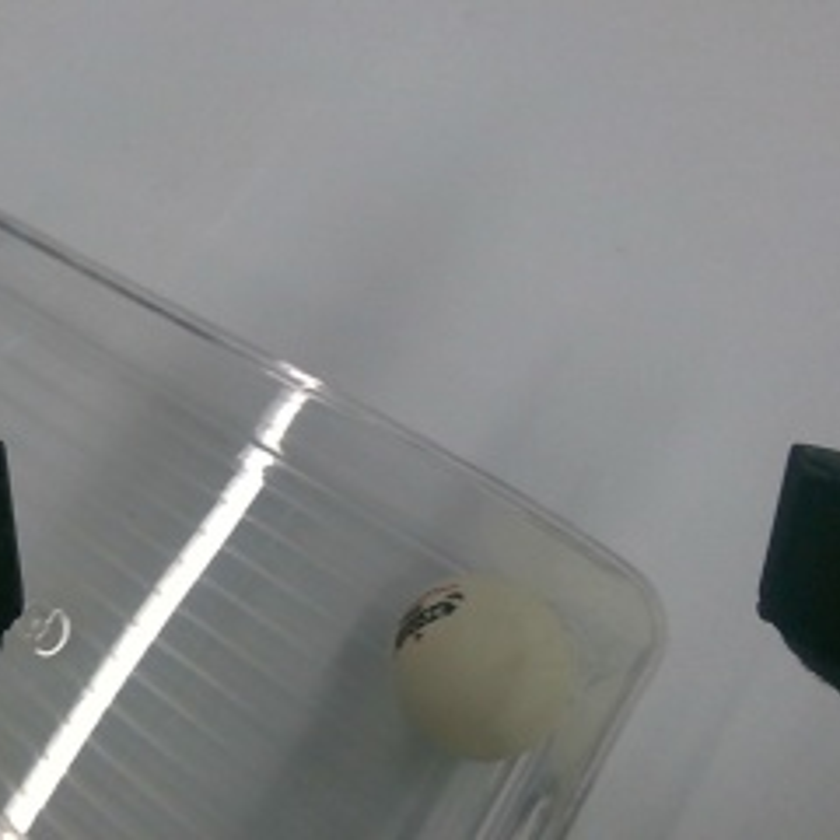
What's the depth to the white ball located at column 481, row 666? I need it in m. 0.155 metres
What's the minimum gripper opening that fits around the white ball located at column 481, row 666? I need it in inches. 1.5 inches
